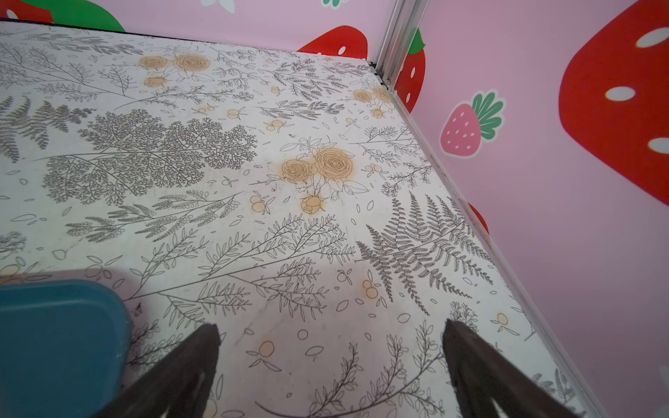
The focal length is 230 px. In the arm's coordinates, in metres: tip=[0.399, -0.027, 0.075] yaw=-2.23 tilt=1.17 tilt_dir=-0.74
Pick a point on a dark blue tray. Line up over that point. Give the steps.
Dark blue tray: at (63, 321)
Spot straight below the gripper: (311, 363)
Offset right in the image ≈ -0.135 m
Offset up in the image ≈ 0.013 m
Image right, in the arm's axes = (cos(yaw), sin(yaw)) = (cos(-2.23), sin(-2.23)) = (-0.612, -0.790)
Image up, in the arm's axes = (-sin(yaw), cos(yaw)) = (0.790, -0.612)
Move = offset right × image right + offset up × image up = -0.135 × (-0.612, -0.790) + 0.013 × (0.790, -0.612) = (0.093, 0.099) m
Goal = tip + move = (0.399, -0.027) + (0.093, 0.099) = (0.492, 0.072) m
Distance to move = √(0.093² + 0.099²) = 0.136 m
Lined up to begin with (within 0.02 m)? 0.136 ≥ 0.02, so no
